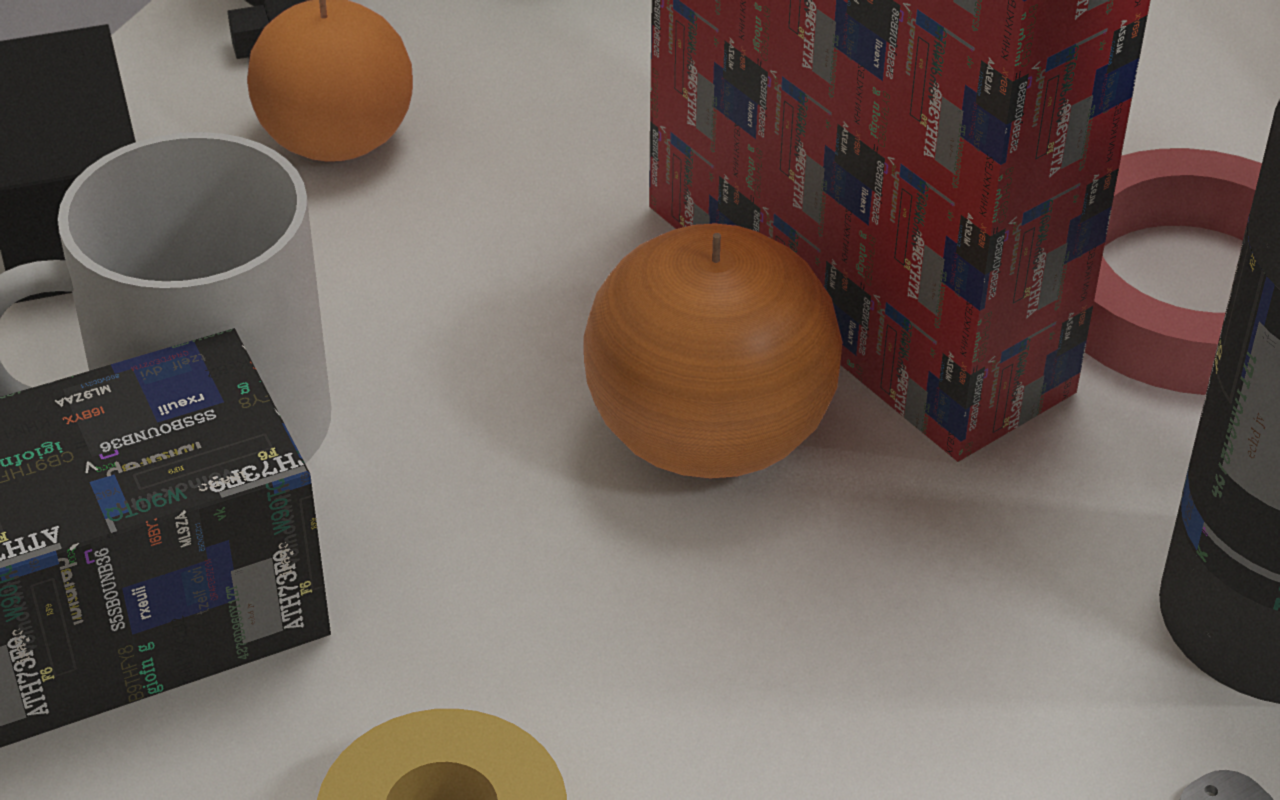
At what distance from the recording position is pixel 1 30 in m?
1.355

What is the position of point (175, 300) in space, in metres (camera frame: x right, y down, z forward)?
(-0.141, -0.030, 0.710)

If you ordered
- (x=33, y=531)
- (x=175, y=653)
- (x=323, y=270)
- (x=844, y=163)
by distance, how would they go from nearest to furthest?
(x=33, y=531) → (x=175, y=653) → (x=844, y=163) → (x=323, y=270)

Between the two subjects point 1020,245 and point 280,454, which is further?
point 1020,245

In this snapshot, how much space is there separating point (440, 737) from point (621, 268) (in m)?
0.168

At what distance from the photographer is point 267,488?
675 millimetres

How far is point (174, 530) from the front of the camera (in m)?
0.669

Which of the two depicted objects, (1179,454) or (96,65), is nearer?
(1179,454)

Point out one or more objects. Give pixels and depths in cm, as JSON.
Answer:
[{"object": "mug", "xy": [190, 235], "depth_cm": 78.7}]

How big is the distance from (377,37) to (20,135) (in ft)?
0.444

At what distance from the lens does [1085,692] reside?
0.715 meters

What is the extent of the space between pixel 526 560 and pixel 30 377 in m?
0.194

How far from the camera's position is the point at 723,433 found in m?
0.734

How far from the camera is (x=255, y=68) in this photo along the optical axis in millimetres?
873

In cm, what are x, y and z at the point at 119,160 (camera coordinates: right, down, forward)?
(-16.7, -7.7, 75.4)

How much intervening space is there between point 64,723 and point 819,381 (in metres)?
0.255

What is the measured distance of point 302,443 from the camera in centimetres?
77.6

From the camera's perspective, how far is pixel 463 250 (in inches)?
33.98
